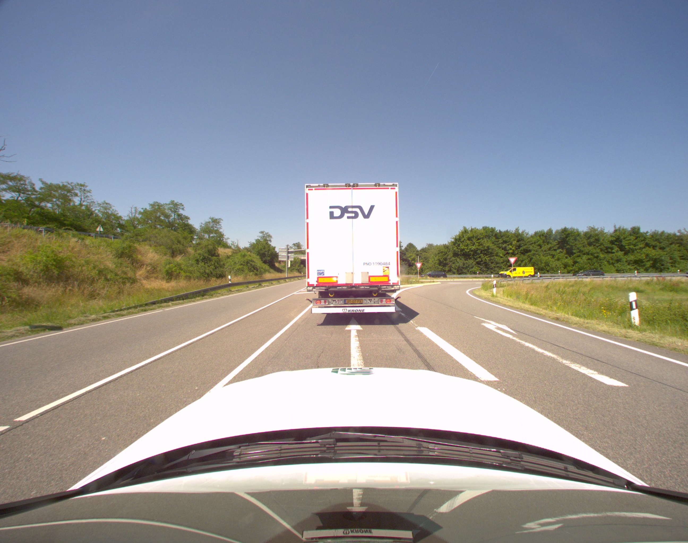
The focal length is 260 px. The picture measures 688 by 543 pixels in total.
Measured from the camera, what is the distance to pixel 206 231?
250ft

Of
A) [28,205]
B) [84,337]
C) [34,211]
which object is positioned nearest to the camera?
[84,337]

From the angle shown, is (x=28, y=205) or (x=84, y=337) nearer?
(x=84, y=337)

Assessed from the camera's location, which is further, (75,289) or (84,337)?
(75,289)

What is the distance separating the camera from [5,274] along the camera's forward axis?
10124mm

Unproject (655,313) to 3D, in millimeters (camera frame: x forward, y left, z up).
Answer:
(9087, -10833, -1526)

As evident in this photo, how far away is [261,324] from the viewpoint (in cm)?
764

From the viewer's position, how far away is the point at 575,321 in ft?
25.1

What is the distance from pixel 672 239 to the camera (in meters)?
52.9

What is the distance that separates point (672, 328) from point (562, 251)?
5598cm

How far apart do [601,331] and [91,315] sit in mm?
15297

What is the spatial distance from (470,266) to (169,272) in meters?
48.1

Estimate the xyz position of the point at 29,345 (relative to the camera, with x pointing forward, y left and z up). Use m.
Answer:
(5.63, 6.97, -1.64)

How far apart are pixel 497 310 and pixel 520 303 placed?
3.83m

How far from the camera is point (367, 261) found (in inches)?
291

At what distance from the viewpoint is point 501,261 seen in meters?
49.8

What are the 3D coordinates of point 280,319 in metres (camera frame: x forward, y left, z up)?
(8.38, 2.23, -1.59)

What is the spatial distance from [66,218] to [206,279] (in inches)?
701

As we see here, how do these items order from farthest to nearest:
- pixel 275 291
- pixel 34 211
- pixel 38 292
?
pixel 34 211 → pixel 275 291 → pixel 38 292

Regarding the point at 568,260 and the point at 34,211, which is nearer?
the point at 34,211

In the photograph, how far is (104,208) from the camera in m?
39.1

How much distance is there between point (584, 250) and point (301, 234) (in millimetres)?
66265

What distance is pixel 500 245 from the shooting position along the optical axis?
174ft
